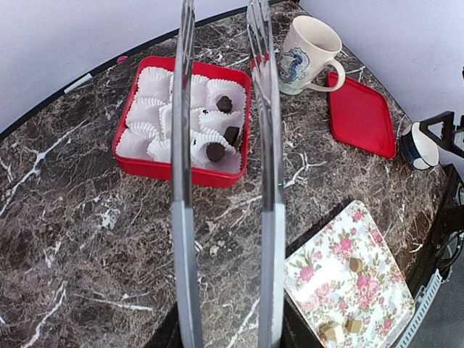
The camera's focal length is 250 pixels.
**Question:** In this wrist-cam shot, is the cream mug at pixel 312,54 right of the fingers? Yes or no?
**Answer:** Yes

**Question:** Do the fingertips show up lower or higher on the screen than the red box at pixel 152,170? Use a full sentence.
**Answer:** The fingertips are lower in the photo.

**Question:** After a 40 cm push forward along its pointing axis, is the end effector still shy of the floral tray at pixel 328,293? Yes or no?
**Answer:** No

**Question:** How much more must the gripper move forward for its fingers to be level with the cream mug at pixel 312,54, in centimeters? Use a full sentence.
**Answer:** Moving straight along its axis, the tool tip reaches the level of the cream mug at pixel 312,54 after 33.2 cm.

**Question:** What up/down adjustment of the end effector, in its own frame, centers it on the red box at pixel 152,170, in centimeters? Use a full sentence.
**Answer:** For the arm to point straight at the red box at pixel 152,170, its up/down shift in the gripper's own frame is 4.0 cm down.

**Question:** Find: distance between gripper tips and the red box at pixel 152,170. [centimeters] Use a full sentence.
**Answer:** Measured from the fingertips, the red box at pixel 152,170 is 26.3 cm away.

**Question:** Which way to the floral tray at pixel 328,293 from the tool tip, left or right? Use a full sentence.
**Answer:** For alignment with the floral tray at pixel 328,293, the direction of travel is right.

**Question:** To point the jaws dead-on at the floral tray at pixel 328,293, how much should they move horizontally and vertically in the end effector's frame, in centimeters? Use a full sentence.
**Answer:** The alignment correction needed for the floral tray at pixel 328,293 in the gripper's own frame is 16.4 cm to the right and 23.3 cm down.

